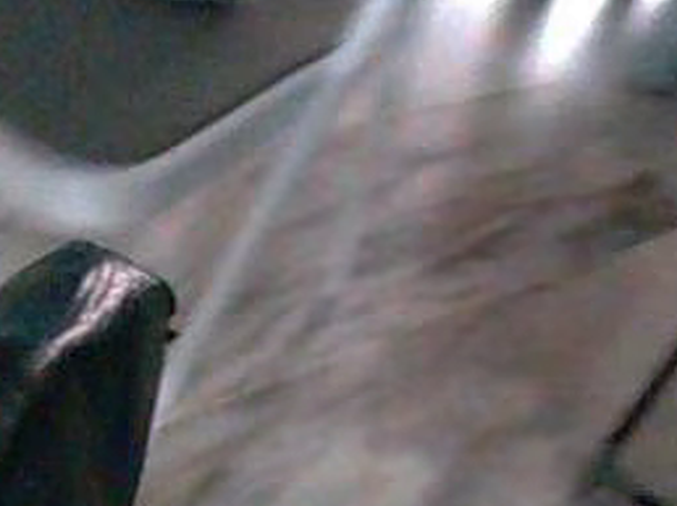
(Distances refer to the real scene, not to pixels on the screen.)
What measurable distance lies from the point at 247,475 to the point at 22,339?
2.948 feet

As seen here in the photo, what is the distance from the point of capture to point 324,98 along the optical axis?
28.87 inches

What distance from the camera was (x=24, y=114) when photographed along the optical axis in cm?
60.5

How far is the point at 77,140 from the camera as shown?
1.981 ft

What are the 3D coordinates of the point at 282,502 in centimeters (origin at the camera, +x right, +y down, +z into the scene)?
(-4.8, 21.9, 94.3)

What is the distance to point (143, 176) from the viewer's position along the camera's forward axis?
609 mm

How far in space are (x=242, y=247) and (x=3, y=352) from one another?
0.69m

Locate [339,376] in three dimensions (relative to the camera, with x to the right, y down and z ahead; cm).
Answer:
(0.3, 12.1, 105.2)

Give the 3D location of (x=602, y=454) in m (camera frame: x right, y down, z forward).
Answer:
(0.253, 0.193, 0.999)

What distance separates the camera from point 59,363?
7.5 cm

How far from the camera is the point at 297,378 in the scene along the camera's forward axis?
3.399 feet

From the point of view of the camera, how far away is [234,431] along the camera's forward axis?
98.0cm

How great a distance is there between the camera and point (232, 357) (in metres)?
1.03

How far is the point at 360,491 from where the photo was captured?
97.1cm
